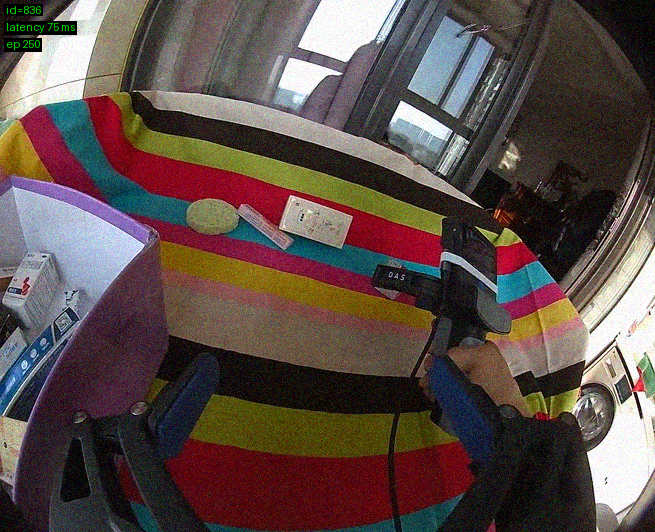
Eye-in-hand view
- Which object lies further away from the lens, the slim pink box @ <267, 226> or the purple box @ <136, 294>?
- the slim pink box
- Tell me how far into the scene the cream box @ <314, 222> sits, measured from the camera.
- 347 millimeters
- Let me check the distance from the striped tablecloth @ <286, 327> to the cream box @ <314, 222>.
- 164 millimeters
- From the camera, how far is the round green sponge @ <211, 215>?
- 314 millimeters
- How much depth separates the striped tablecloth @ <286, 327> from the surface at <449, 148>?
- 178 millimeters
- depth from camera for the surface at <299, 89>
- 352 millimeters
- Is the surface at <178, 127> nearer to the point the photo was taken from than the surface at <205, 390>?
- no
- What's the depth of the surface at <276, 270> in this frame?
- 305 millimeters
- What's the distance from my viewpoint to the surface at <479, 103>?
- 345 millimeters
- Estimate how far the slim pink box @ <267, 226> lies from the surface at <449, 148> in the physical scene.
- 408 millimeters
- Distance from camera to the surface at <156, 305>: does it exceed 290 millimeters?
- no
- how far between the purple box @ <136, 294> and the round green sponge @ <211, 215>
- 241 millimeters
